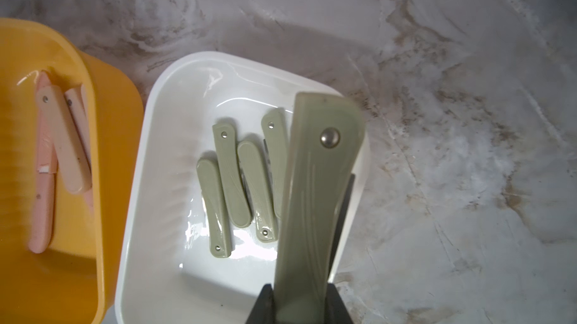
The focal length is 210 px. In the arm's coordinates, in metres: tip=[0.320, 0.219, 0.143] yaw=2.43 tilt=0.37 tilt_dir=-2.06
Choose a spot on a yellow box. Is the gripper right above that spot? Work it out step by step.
Yellow box: at (58, 286)
Where the gripper would land: (300, 296)
Offset right in the image ≈ -0.275 m
Offset up in the image ≈ -0.078 m, after correcting for the viewing angle (in raw pixels, the point is above the landing spot)
Image right, in the arm's axes = (cos(yaw), sin(yaw)) = (cos(2.43), sin(2.43)) = (-0.757, 0.653)
Image up, in the arm's axes = (-sin(yaw), cos(yaw)) = (-0.653, -0.757)
Move = offset right * image right + offset up * image up = -0.275 * (-0.757, 0.653) + (-0.078) * (-0.653, -0.757) = (0.259, -0.121) m
Goal = tip + move = (0.320, 0.219) + (0.259, -0.121) = (0.579, 0.098) m
Length of the move = sqrt(0.259^2 + (-0.121)^2) = 0.286 m
Lined up (within 0.02 m)? 0.286 >= 0.02, so no
